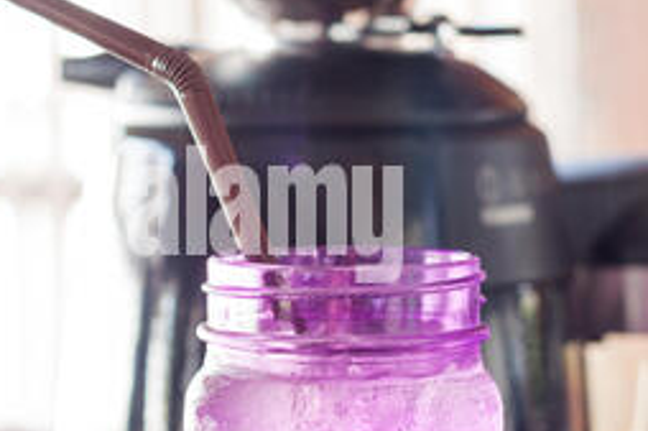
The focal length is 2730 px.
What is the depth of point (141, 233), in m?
0.91
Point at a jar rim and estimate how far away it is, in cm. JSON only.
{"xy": [345, 302], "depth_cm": 66.2}
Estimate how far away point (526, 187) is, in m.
0.92
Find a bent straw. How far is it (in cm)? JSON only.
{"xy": [172, 77], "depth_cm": 69.4}
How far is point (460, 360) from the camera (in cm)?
68.3
